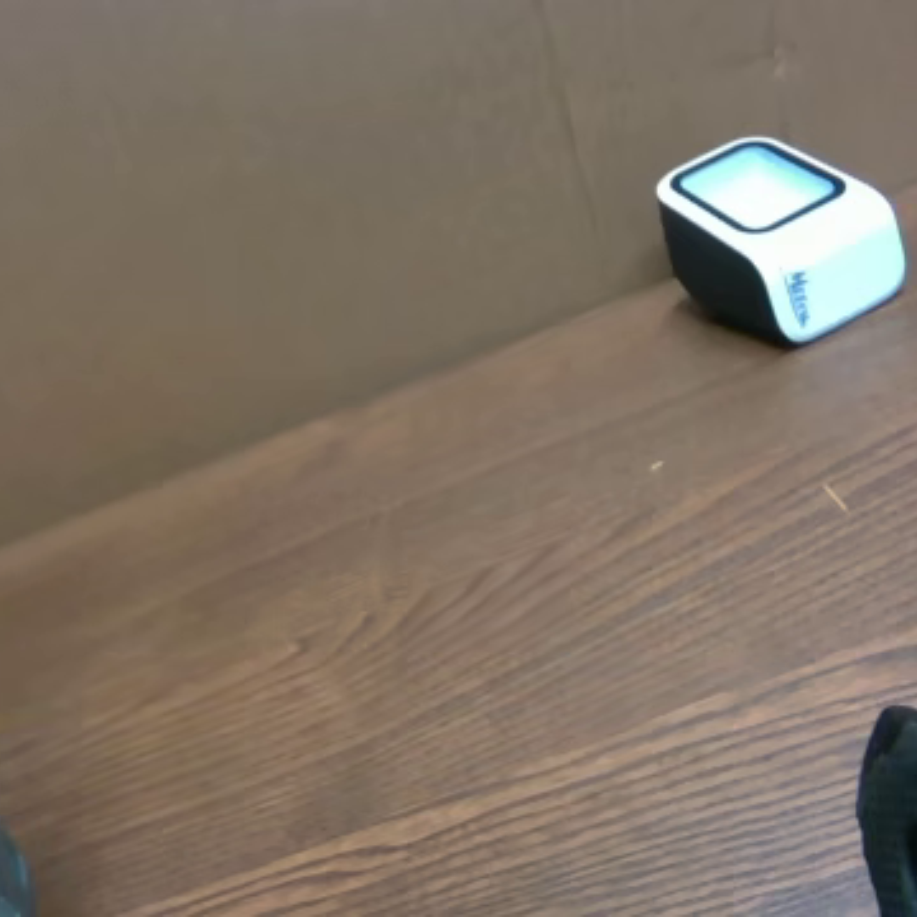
the white square barcode scanner at 778,227 lateral side = right
the white square barcode scanner at 778,227 range from camera = 46.0cm
